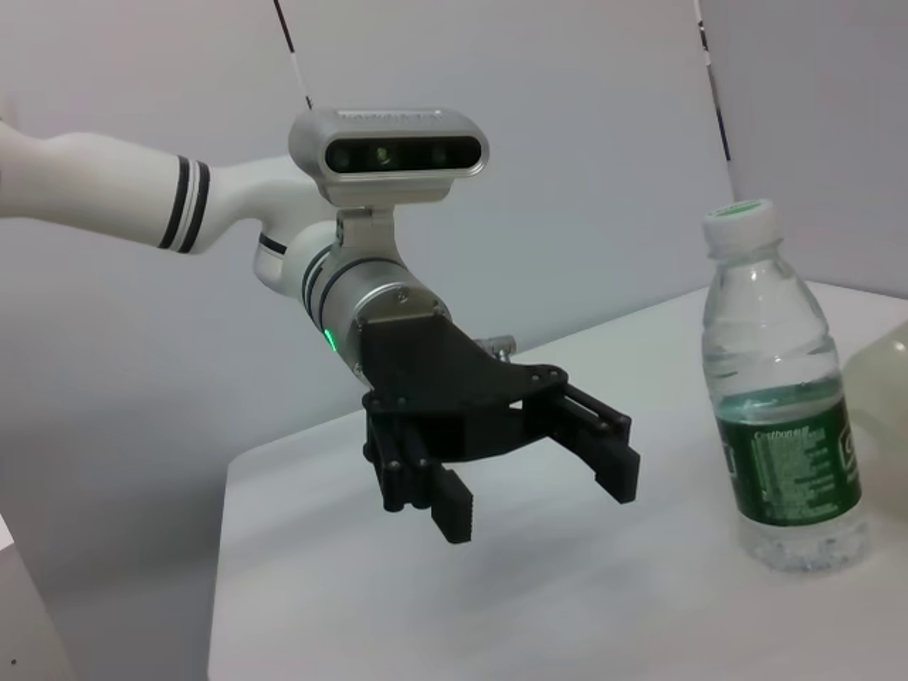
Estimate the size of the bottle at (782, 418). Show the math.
Real size ≈ 18.0 cm
Endpoints: (736, 205), (816, 571)
Size in the image = √((816 − 736)² + (571 − 205)²) = 375 px
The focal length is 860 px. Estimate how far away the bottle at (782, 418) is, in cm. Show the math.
Depth = focal length × real size ÷ size in the image = 860 × 18.0 ÷ 375 = 41.3 cm
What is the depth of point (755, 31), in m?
0.816
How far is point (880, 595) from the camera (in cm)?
39.0
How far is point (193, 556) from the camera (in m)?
0.881
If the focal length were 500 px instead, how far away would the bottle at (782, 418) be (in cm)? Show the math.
Depth = focal length × real size ÷ size in the image = 500 × 18.0 ÷ 375 = 24.0 cm
